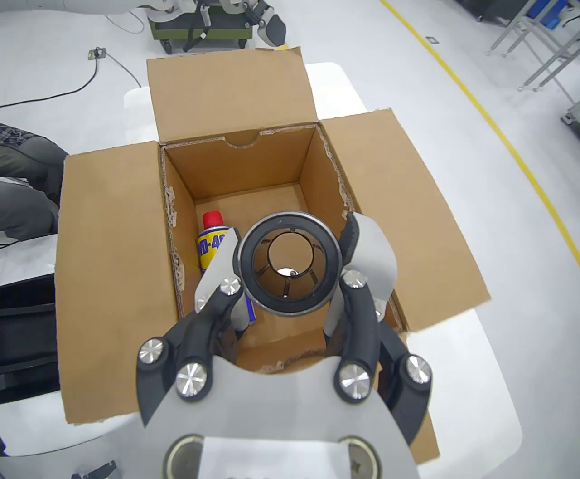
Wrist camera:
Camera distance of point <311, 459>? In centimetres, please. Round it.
approximately 4 centimetres

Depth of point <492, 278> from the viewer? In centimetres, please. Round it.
approximately 115 centimetres

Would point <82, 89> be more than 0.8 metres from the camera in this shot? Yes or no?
yes

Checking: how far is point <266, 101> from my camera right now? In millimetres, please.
approximately 310 millimetres

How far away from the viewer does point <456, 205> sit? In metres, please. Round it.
approximately 1.30 metres

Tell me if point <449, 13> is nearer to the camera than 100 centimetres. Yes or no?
no

